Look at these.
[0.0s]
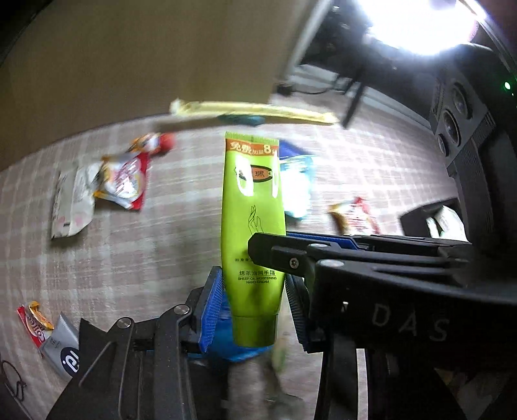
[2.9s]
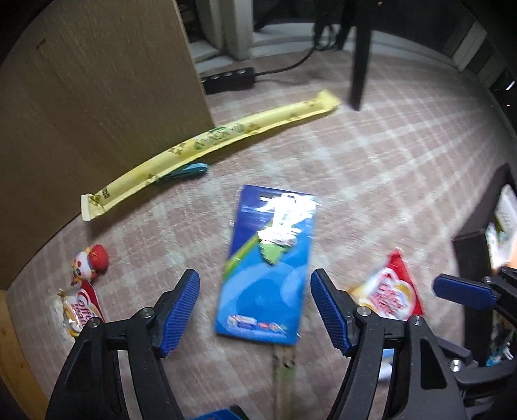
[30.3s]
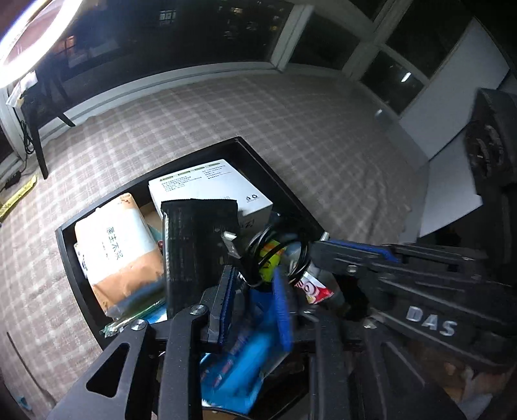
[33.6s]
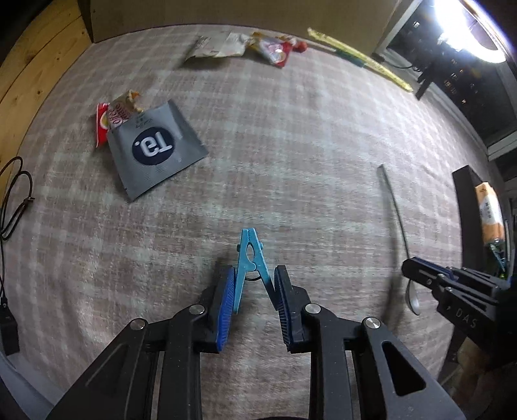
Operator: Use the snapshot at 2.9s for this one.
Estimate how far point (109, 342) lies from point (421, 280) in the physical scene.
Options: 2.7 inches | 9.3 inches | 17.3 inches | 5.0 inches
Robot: 9.3 inches
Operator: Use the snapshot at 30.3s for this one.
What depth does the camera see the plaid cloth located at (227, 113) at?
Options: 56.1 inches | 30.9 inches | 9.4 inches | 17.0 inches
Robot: 17.0 inches
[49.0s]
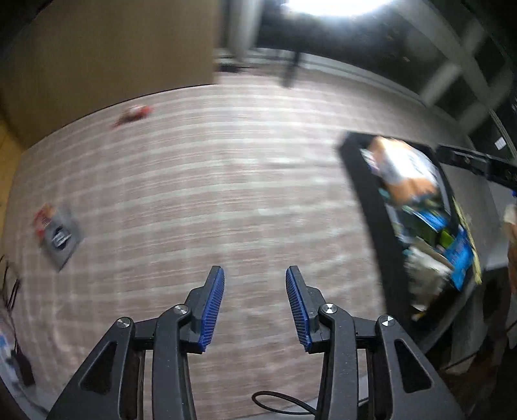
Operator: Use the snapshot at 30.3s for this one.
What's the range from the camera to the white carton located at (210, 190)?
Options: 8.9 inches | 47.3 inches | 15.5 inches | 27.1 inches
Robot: 8.9 inches
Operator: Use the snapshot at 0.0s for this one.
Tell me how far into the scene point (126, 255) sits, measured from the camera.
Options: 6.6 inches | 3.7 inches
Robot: 6.6 inches
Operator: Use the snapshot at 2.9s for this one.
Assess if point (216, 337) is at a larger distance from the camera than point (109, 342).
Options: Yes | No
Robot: Yes
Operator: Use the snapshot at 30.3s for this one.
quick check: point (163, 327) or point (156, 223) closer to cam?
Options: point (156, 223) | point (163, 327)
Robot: point (163, 327)
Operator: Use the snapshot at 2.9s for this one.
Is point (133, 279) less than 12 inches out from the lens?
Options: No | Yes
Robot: Yes
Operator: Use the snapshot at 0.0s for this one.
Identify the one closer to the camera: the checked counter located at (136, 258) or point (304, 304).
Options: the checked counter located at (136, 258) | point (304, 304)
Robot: point (304, 304)
